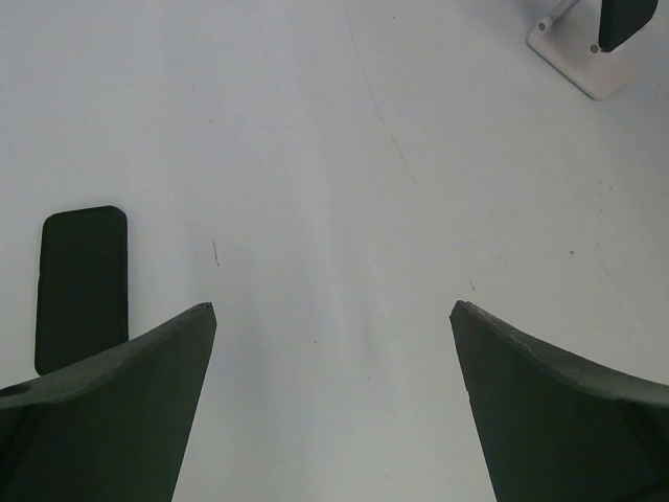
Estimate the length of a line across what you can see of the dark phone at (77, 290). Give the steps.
Actual size ≈ 7.9 cm
Endpoints: (38, 290), (127, 290)
Size in the image = 127 - 38 = 89 px
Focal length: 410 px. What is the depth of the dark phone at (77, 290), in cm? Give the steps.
Depth = focal length × actual size / size in the image = 410 × 7.9 / 89 = 36.4 cm
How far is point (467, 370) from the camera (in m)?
0.130
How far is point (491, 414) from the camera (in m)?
0.110
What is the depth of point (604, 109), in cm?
43.5
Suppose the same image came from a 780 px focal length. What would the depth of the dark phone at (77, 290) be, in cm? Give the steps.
Depth = focal length × actual size / size in the image = 780 × 7.9 / 89 = 69.2 cm
